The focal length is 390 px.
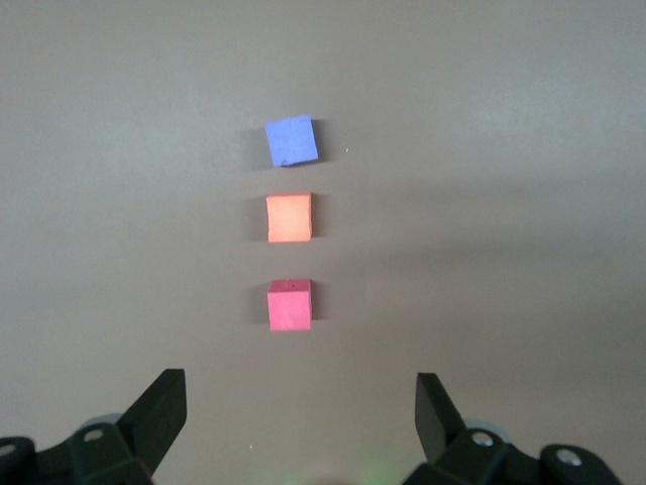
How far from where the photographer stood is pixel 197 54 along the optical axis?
55.0 cm

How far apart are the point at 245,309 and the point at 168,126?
30.2 centimetres

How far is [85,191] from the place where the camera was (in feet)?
1.93

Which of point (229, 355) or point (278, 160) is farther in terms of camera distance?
point (229, 355)

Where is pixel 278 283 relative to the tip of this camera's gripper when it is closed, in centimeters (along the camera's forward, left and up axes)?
(44.4, 6.4, 0.6)

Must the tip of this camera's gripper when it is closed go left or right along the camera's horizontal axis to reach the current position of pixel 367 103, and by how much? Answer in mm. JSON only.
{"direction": "right", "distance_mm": 71}

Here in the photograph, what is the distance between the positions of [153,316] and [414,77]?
546 millimetres

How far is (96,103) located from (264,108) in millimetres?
245

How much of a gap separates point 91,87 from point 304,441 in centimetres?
65.6

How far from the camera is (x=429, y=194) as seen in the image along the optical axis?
595 mm

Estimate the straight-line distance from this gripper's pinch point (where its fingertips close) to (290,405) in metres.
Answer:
0.55

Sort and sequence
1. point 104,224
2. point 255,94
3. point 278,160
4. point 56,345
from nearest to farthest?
point 278,160 < point 255,94 < point 104,224 < point 56,345

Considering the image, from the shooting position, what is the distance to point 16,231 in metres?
0.60

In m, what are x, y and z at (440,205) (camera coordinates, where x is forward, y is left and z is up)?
(0.599, -0.175, 0.063)

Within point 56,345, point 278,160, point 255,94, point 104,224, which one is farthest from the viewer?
point 56,345

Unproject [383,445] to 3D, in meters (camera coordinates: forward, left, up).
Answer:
(0.686, -0.100, -0.349)

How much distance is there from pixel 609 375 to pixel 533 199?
0.34 meters

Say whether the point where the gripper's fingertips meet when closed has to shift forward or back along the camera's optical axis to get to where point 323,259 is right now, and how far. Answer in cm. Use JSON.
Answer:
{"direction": "forward", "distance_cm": 45.1}

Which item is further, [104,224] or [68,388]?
[68,388]

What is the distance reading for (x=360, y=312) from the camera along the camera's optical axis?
634mm

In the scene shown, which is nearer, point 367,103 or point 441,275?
point 367,103

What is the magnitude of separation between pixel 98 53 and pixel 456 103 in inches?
20.37

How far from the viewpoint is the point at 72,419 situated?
0.67m

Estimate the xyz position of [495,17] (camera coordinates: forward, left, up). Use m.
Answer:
(0.544, -0.237, 0.322)

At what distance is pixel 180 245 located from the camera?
60.9 centimetres

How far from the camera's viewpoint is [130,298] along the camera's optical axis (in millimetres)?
626

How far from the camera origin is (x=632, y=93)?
22.32 inches
